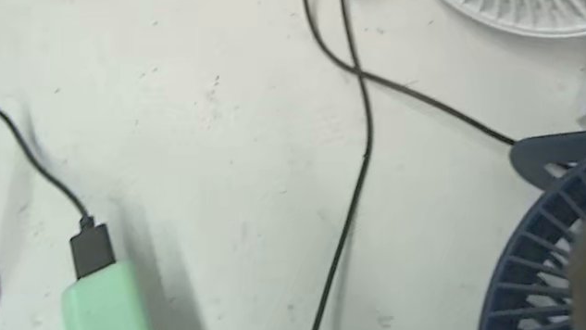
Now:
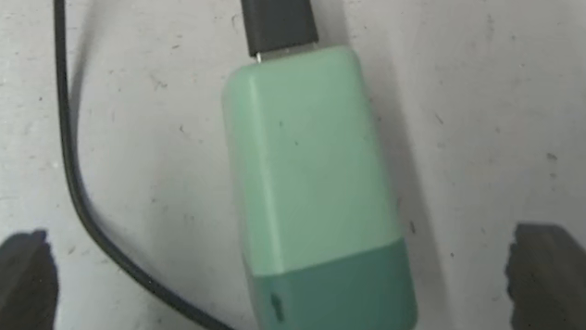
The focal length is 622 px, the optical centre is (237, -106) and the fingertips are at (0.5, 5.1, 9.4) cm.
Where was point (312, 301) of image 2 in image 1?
out of view
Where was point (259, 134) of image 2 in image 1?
[78, 322]
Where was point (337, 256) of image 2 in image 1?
out of view
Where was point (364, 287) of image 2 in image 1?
out of view
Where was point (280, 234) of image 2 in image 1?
out of view
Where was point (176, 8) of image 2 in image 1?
[45, 269]
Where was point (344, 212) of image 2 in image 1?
out of view
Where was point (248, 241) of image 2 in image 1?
out of view
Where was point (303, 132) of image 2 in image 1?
[101, 314]
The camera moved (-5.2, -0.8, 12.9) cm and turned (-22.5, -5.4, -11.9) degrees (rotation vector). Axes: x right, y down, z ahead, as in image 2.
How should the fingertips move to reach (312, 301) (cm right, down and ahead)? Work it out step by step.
Same point in image 1: out of view, so can't triangulate
Estimated depth: about 10.6 cm
Right of the camera: about 1.3 cm
Down from the camera: about 6.5 cm
Offset = (right, down, depth) - fingertips = (1.3, 6.5, 10.6) - (0.5, 5.1, 9.4) = (0.8, 1.4, 1.2) cm
If I closed now, would that point be between the fingertips? maybe
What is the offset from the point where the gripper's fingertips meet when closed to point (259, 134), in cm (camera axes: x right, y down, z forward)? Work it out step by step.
Same point in image 1: (78, 322)
Lens distortion: small
Corrected for the turn = (78, 322) rotated by (22.5, 5.4, 11.9) degrees = (111, -5)
Shift in x = 111 - 259 = -148 px
Pixels from centre = 111 - 237 = -126 px
Depth = (focal length * move right - pixels from centre * move ahead) / shift = (622 * (-5.2) - (-126) * 12.9) / (-148) = (-3234.4 - (-1625.4)) / (-148) = -1609 / (-148) = 10.9 cm
Right of the camera: about 0.4 cm
Down from the camera: about 3.9 cm
Offset = (right, down, depth) - fingertips = (0.4, 3.9, 10.9) - (0.5, 5.1, 9.4) = (-0.1, -1.2, 1.5) cm
If I closed now, would that point be between the fingertips? no
